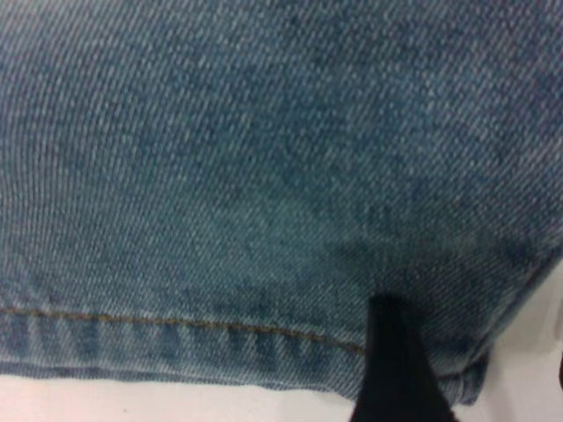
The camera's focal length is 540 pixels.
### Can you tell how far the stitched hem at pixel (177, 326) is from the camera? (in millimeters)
132 mm

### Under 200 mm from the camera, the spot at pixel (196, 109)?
yep

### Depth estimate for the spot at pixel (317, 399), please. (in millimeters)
142 mm

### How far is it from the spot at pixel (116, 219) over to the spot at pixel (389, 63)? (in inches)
2.5 in

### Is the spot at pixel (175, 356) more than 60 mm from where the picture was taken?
yep

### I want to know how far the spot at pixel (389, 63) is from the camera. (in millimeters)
93 mm

